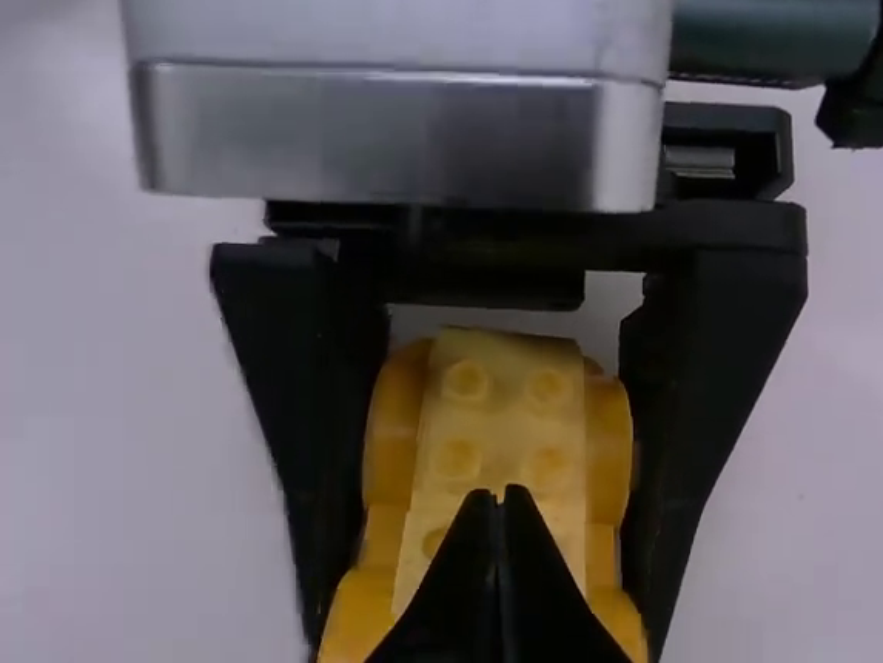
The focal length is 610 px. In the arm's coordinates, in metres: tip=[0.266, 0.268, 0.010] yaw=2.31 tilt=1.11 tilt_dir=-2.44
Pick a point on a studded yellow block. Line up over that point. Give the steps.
Studded yellow block: pixel (473, 409)
Where the gripper would land: (483, 594)
Gap right in the picture: about -0.004 m
Gap up in the picture: about 0.020 m
Picture right, in the arm's axes = (cos(yaw), sin(yaw)) = (cos(2.31), sin(2.31)) = (-0.674, 0.739)
Picture up, in the arm's axes = (-sin(yaw), cos(yaw)) = (-0.739, -0.674)
Move = gap right * picture right + gap up * picture up = -0.004 * (-0.674, 0.739) + 0.020 * (-0.739, -0.674) = (-0.012, -0.016) m
New position = tip + move = (0.266, 0.268) + (-0.012, -0.016) = (0.254, 0.252) m
Length of the move = sqrt((-0.012)^2 + (-0.016)^2) = 0.02000 m
Lined up before moving (within 0.02 m)? 0.02000 >= 0.02, so no
